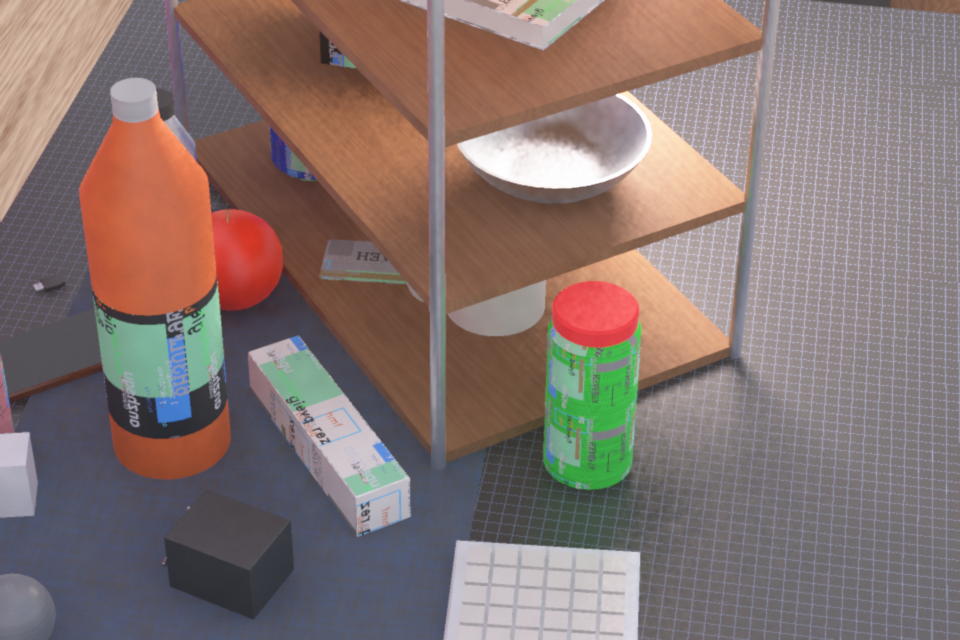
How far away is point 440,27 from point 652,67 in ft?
0.633

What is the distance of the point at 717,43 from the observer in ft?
4.847

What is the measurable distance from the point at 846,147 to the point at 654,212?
15.98 inches

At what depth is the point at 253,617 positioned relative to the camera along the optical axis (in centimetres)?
143.8

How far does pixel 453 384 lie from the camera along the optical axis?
5.319 feet

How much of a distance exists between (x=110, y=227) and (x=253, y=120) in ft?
1.753

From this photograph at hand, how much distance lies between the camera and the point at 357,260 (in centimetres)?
174.3

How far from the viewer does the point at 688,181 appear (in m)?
1.591

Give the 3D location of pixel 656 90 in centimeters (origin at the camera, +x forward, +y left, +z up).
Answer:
(197.5, -16.6, 21.6)

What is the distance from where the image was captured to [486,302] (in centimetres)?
164.8

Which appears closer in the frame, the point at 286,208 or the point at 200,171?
the point at 200,171

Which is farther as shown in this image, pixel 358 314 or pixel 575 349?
pixel 358 314

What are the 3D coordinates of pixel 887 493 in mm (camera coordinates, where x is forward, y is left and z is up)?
(1546, -301, -128)

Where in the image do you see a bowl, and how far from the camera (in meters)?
(564, 152), 1.613 meters

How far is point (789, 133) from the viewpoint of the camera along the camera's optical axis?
1.920 metres

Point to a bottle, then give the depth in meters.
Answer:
[155, 292], 1.441 meters

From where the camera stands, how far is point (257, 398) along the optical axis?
5.309ft

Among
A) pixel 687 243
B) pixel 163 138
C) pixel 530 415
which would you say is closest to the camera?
pixel 163 138

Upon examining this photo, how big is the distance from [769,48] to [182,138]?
0.489m
